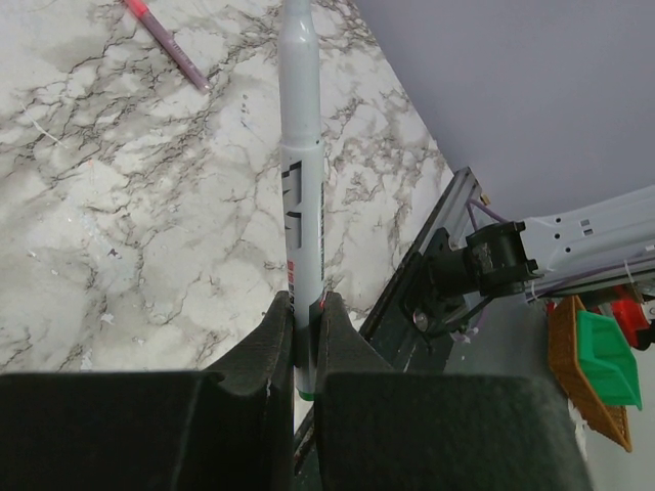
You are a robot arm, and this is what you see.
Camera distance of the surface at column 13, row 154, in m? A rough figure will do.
around 0.26 m
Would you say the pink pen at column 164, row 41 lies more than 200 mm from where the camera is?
yes
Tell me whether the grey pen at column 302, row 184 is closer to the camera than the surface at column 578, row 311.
yes
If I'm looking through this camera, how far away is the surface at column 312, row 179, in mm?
around 89 mm
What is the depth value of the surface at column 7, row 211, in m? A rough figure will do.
around 0.25 m
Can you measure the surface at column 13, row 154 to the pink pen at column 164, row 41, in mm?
around 174 mm
